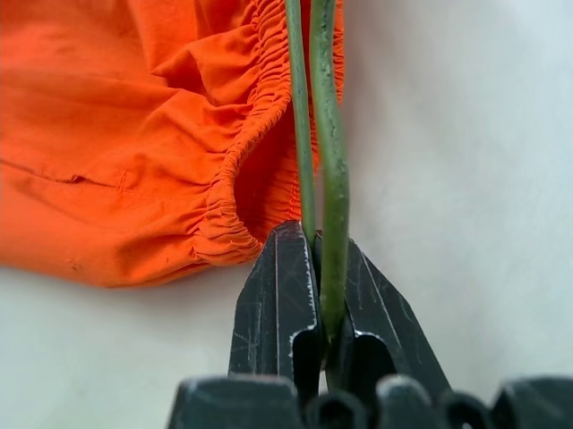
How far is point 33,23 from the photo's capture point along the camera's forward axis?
0.599ft

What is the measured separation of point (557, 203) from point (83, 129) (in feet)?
0.67

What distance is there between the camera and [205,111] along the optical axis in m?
0.14

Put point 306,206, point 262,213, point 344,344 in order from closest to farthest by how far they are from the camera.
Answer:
point 344,344, point 306,206, point 262,213

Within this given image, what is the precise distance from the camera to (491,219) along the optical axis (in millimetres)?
143

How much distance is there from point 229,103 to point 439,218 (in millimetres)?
96

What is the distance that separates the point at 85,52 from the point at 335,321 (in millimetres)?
175

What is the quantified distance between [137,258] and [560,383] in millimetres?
116

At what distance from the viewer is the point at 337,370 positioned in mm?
63

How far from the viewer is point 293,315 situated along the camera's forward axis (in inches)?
2.37

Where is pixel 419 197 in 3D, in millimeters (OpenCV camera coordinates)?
(58, -7, 149)

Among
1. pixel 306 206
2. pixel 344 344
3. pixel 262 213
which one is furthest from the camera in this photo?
pixel 262 213

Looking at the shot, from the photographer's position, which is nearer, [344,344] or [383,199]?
[344,344]

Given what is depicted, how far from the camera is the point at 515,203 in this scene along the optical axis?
144mm

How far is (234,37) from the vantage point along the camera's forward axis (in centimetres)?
13.3

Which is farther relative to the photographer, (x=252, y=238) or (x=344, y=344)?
(x=252, y=238)

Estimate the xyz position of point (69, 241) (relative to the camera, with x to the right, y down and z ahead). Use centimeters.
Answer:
(-8.0, 1.1, 13.1)

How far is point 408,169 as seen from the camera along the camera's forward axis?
0.505 feet

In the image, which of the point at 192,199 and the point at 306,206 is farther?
the point at 192,199

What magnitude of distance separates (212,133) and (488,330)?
12.5 centimetres

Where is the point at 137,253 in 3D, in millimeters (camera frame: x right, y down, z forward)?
(-50, 14, 122)

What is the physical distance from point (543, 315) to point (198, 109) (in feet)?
0.50

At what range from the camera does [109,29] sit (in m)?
0.17
